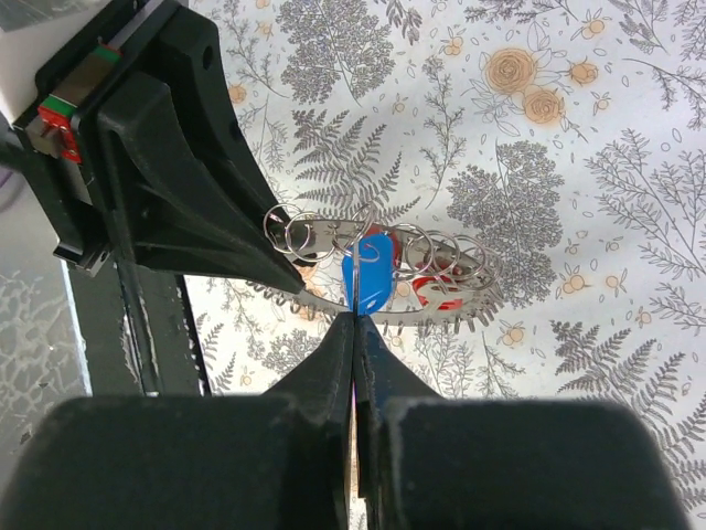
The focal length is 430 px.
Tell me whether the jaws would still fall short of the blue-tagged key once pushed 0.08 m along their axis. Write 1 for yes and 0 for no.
0

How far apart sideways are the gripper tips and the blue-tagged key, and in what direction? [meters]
Right by 0.009 m

